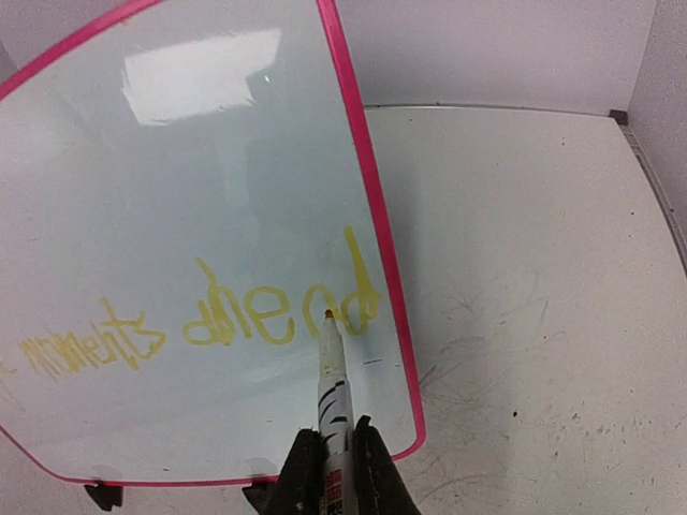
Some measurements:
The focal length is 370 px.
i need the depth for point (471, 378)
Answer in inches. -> 10.5 in.
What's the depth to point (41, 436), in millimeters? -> 219 mm or so.
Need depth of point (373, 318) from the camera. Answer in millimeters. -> It's 175 mm away.
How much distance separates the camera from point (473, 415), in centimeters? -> Point (473, 415) sits about 25.1 cm away.
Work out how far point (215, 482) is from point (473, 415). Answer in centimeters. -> About 20.6 cm apart.
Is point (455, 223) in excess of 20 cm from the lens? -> Yes.
